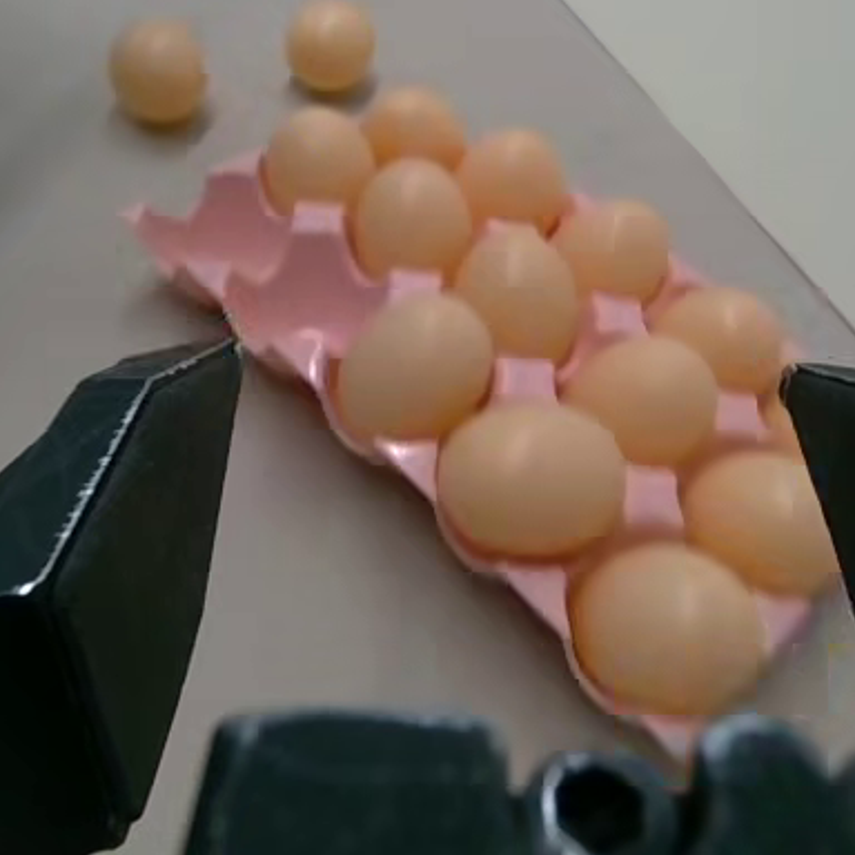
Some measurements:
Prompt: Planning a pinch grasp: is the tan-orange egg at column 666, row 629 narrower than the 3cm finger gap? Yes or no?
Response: no

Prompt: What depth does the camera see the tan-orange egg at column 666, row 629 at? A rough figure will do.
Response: 20cm

